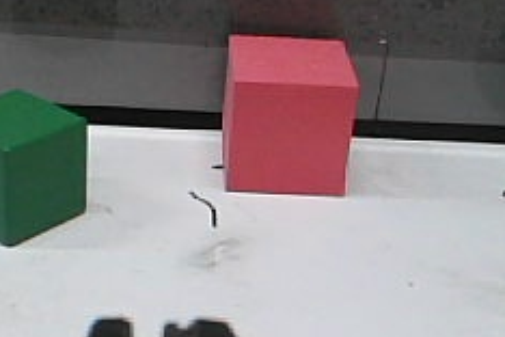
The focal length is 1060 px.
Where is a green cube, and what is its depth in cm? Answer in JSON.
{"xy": [14, 150], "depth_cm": 44.6}
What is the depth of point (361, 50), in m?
0.56
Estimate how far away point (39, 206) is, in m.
0.47
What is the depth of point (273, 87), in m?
0.49
